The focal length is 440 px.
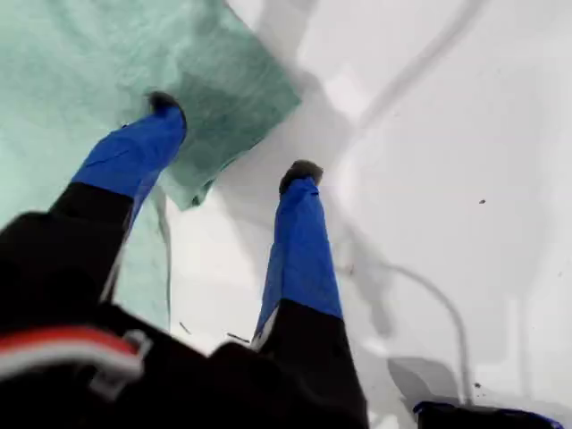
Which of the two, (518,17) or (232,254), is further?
(232,254)

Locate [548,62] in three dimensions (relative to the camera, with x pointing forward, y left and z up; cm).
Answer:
(16.7, -10.0, 5.8)

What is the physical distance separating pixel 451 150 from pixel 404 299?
0.282 feet

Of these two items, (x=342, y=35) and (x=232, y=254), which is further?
(x=232, y=254)

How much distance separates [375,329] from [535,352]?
0.262ft

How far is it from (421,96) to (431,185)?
4.2 cm

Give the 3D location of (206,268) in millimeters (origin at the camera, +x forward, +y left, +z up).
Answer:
(279, 49, -34)

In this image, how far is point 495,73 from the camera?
6.87 inches

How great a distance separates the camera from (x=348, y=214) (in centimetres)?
22.6

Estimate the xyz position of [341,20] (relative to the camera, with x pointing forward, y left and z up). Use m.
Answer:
(0.184, -0.024, 0.081)

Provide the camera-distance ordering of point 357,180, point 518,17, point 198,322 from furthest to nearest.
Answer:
point 198,322
point 357,180
point 518,17

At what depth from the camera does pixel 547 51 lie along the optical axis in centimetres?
16.5

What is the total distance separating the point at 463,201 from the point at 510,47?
67mm

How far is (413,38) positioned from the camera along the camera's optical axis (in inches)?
7.04

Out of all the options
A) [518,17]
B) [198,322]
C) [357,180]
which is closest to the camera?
[518,17]

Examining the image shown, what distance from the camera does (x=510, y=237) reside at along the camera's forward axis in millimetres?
201

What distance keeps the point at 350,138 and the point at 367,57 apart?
37 mm

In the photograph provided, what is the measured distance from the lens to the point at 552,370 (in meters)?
0.223

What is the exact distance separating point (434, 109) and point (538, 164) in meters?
0.048

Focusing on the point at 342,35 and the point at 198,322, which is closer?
the point at 342,35

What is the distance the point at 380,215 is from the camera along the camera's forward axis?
220 mm

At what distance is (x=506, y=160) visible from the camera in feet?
0.615

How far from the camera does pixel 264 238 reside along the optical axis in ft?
0.834
